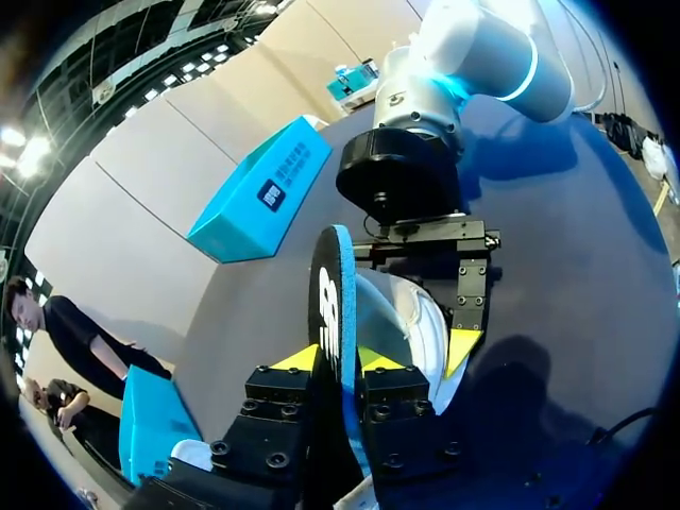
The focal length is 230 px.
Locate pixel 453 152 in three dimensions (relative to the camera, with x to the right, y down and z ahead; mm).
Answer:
(111, -104, 179)

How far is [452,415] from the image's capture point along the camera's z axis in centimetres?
13.0

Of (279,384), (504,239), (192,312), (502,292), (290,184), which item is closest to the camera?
(279,384)

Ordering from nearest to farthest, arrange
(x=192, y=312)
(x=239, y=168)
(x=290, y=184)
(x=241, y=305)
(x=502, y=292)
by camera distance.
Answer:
(x=502, y=292) → (x=241, y=305) → (x=290, y=184) → (x=239, y=168) → (x=192, y=312)

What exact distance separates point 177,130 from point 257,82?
1208 mm

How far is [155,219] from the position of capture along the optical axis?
110.6 centimetres

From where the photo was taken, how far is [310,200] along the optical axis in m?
0.479

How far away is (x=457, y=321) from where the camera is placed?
12.5cm

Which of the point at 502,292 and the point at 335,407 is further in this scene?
the point at 502,292

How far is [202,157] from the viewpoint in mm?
1408

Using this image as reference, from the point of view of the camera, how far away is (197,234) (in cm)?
46.3

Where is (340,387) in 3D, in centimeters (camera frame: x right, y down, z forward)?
(0.1, 5.5, 8.7)

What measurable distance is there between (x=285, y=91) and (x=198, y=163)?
4.792 ft

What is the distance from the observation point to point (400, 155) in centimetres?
11.0

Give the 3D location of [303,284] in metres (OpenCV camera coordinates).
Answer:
(-0.052, 0.036, 0.332)

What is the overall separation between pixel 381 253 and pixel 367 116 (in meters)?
0.641

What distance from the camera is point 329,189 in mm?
456

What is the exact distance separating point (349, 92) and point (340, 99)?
3.71 inches

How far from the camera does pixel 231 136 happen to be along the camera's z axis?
5.351 ft

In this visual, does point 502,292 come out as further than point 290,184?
No

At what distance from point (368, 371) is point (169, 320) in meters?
1.548

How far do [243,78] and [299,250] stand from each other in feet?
8.436

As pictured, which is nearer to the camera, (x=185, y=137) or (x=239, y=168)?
(x=239, y=168)
